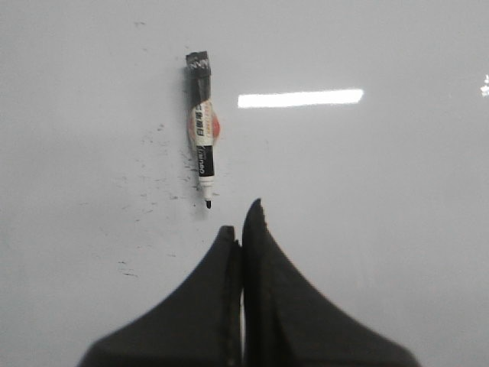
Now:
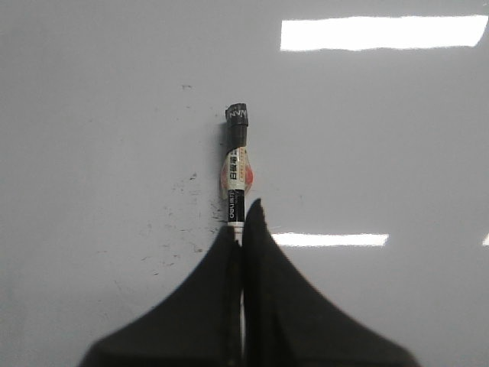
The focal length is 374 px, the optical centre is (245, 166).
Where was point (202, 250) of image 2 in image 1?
[177, 198]
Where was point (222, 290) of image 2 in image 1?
on the gripper
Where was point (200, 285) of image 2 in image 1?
on the gripper
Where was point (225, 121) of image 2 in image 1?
[186, 65]
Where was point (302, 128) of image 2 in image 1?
[268, 67]
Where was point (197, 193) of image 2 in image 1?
[166, 143]
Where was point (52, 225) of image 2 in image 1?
[29, 184]
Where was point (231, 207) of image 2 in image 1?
[201, 163]
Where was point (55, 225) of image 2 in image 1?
[32, 183]
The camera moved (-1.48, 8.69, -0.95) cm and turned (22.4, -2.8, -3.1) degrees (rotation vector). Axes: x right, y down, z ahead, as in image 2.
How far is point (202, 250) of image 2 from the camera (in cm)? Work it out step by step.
In image 1: (177, 198)
Lens distortion: small
Without the rotation = (177, 198) rotated by (-22.4, 2.8, 3.1) degrees = (183, 354)
Parallax in y = 354 - 250 = 104 px
Pixels from centre = 354 - 166 = 188 px
Depth = (focal length · move down - pixels from centre · move ahead) / parallax = (374 · 8.69 - 188 · (-0.95)) / 104 = (3250.06 - (-178.6)) / 104 = 3428.66 / 104 = 33.0 cm
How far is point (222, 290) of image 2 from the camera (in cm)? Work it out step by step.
In image 1: it moves with the camera, so can't triangulate
Depth ≈ 8.0 cm
